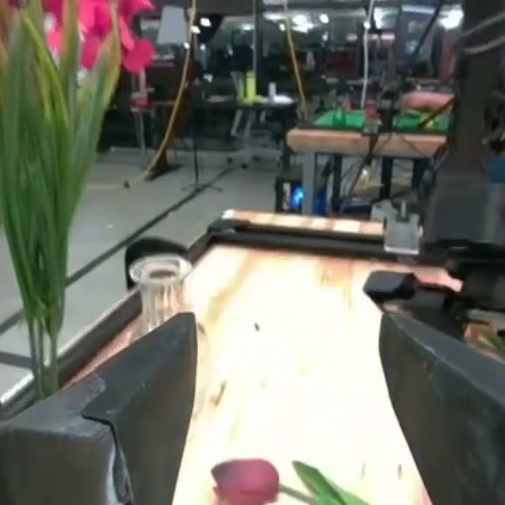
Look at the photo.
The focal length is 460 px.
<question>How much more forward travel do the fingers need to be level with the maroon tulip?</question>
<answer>Roughly 14.1 cm</answer>
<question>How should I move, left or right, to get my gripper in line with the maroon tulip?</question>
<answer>Left</answer>
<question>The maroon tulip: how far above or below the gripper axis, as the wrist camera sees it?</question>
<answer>Down by 19.1 cm</answer>
